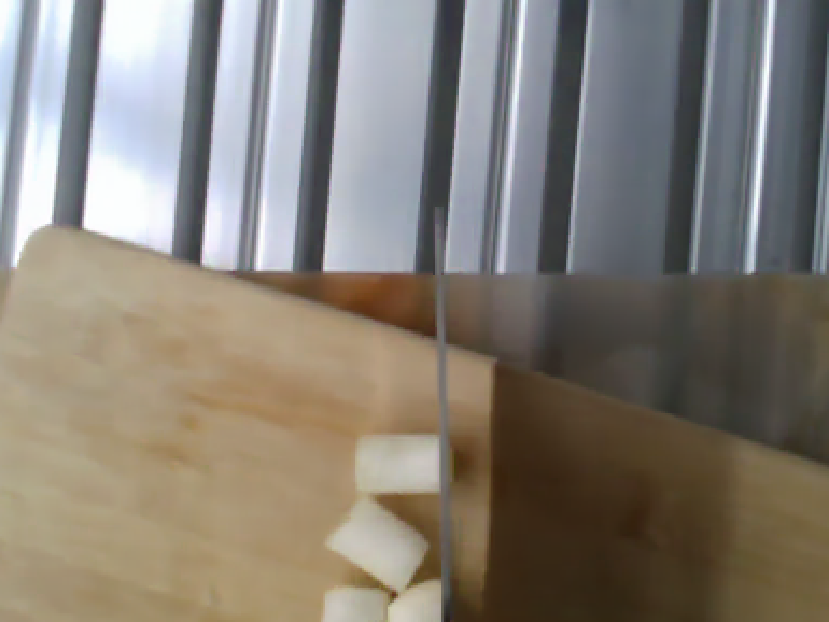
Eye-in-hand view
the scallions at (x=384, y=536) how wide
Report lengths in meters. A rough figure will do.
0.02
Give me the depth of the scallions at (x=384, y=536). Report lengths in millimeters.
281
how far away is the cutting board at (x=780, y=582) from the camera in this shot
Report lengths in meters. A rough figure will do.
0.29
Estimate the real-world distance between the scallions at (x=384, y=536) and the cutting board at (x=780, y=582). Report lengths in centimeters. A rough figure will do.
12
